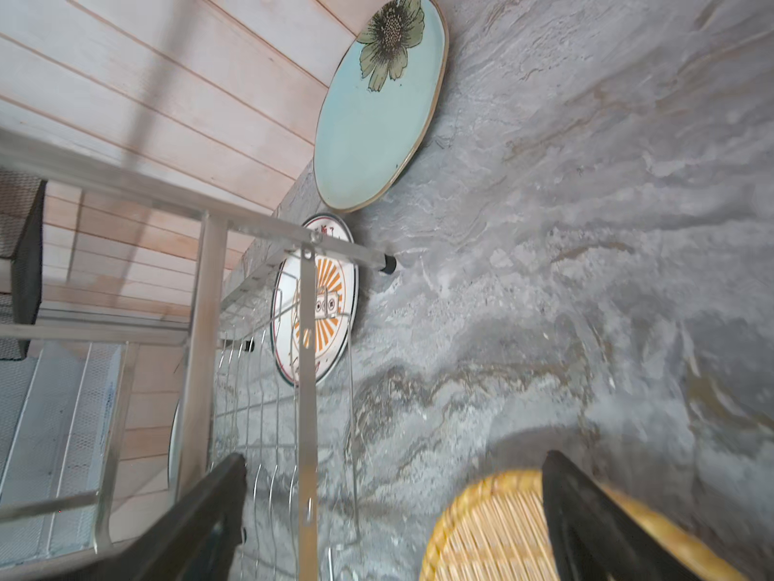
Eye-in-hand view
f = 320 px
Q1. Which way must the camera pan, right or left, for the steel dish rack at (202,301) to arrive at the middle of the frame?
[a] right [b] left
A1. b

Q2. Would a gripper entering from the right border of the photo reach the steel dish rack at (202,301) sooner than one entering from the left border?
[a] yes [b] no
A2. b

